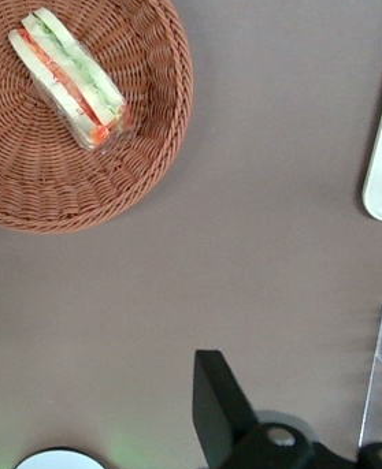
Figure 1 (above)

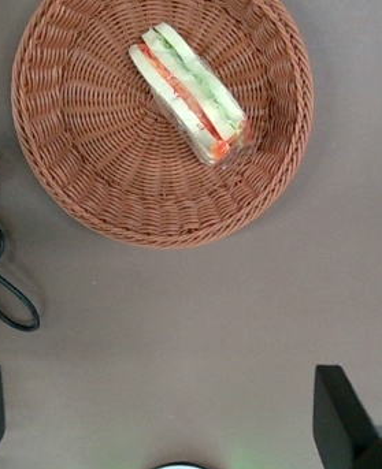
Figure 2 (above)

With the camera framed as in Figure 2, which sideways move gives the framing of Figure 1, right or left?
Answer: Right.
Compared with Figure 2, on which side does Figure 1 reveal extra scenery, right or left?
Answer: Right.
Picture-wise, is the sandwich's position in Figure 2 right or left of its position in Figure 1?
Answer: Right.
